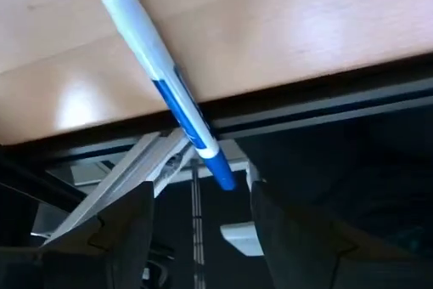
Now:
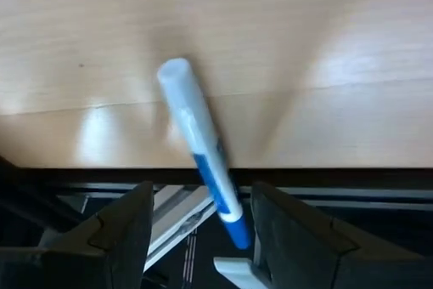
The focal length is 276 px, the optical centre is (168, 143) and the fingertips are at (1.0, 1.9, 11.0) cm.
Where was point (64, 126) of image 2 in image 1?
[36, 85]
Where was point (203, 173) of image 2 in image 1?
[170, 105]
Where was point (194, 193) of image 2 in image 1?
[170, 136]
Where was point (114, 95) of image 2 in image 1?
[73, 35]
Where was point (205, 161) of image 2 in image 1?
[166, 88]
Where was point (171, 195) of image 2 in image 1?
[147, 144]
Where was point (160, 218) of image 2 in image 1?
[139, 168]
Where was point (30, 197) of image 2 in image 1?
[22, 173]
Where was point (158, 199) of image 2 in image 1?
[135, 151]
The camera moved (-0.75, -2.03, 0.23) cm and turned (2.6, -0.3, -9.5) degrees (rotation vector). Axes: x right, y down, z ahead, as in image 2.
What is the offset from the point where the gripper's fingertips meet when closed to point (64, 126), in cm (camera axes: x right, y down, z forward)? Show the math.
Same point in image 1: (36, 85)
Lens distortion: small
With the camera's turn undone = (36, 85) rotated by (-2.6, 0.3, 9.5) degrees = (49, 78)
Disparity in y = 78 − 126 = -48 px
Pixels from centre = 78 − 143 = -65 px
Depth = (focal length × move down − pixels from centre × move ahead) / disparity = (276 × (-2.03) − (-65) × 0.23) / (-48) = (-560.28 − (-14.95)) / (-48) = -545.33 / (-48) = 11.4 cm
Right of the camera = (x − centre x) × depth / focal length = (64 − 168) × 11.4 / 276 = -4.3 cm
Down from the camera = (y − centre y) × depth / focal length = (126 − 143) × 11.4 / 276 = -0.7 cm
From the fingertips = (right, down, depth) − fingertips = (-4.3, -0.7, 11.4) − (1.0, 1.9, 11.0) = (-5.3, -2.6, 0.4) cm
Would the fingertips close on that exact spot? no
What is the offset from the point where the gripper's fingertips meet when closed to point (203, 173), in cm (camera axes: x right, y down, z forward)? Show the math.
Same point in image 1: (170, 105)
Lens distortion: small
With the camera's turn undone = (170, 105) rotated by (-2.6, 0.3, 9.5) degrees = (177, 119)
Disparity in y = 119 − 173 = -54 px
Pixels from centre = 119 − 143 = -24 px
Depth = (focal length × move down − pixels from centre × move ahead) / disparity = (276 × (-2.03) − (-24) × 0.23) / (-54) = (-560.28 − (-5.52)) / (-54) = -554.76 / (-54) = 10.3 cm
Right of the camera = (x − centre x) × depth / focal length = (203 − 168) × 10.3 / 276 = 1.3 cm
Down from the camera = (y − centre y) × depth / focal length = (173 − 143) × 10.3 / 276 = 1.1 cm
From the fingertips = (right, down, depth) − fingertips = (1.3, 1.1, 10.3) − (1.0, 1.9, 11.0) = (0.3, -0.8, -0.7) cm
Would the fingertips close on that exact spot? yes
